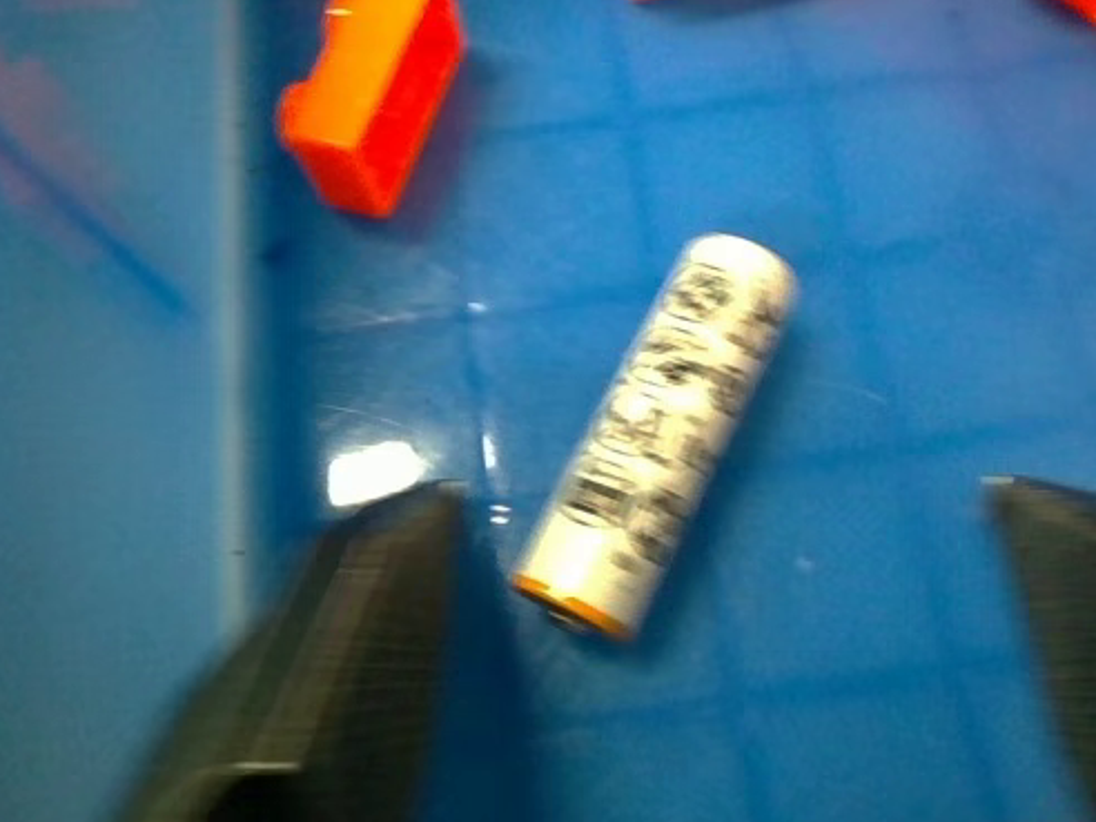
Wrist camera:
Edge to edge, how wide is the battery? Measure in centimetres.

1.5

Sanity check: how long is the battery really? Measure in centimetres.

4.9

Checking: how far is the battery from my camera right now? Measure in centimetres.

9.7

